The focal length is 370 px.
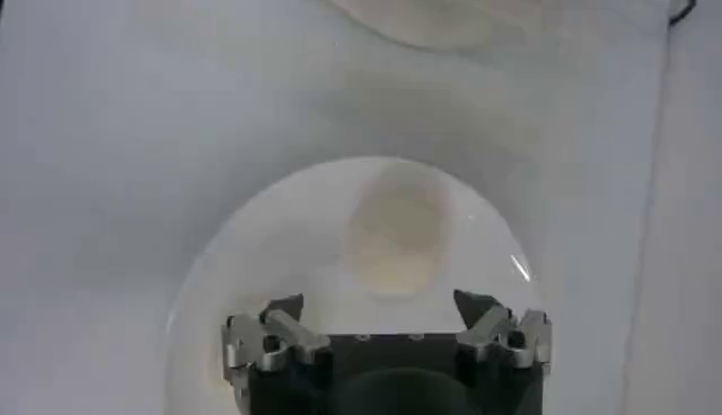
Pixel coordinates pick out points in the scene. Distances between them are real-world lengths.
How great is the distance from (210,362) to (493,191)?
10.94 inches

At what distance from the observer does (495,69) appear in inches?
13.66

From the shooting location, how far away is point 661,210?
392 mm

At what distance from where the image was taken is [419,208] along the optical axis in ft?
1.00

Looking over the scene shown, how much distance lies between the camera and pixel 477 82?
0.34m

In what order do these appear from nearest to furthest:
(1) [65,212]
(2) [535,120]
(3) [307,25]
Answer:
(1) [65,212] → (3) [307,25] → (2) [535,120]

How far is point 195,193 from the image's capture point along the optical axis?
0.888ft

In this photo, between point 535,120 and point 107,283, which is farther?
point 535,120

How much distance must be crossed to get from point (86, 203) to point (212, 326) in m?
0.12

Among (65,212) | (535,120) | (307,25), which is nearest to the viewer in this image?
(65,212)

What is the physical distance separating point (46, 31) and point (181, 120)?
0.10 metres

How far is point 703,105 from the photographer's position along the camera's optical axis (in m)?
0.37

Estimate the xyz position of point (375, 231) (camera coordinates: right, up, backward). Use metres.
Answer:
(0.009, -0.015, -0.301)

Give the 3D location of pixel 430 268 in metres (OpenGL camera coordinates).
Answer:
(0.058, -0.048, -0.318)

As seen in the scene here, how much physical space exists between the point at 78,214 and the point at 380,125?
232 millimetres

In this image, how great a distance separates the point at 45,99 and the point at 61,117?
0.048ft

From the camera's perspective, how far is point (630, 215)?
1.291 ft

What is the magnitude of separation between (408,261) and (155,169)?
8.18 inches

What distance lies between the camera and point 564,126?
37.0 centimetres

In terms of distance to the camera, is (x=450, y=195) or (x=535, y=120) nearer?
(x=450, y=195)

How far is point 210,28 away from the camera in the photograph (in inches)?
10.81

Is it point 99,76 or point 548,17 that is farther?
point 548,17

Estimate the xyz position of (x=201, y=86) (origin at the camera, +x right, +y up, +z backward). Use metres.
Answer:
(-0.121, 0.094, -0.273)
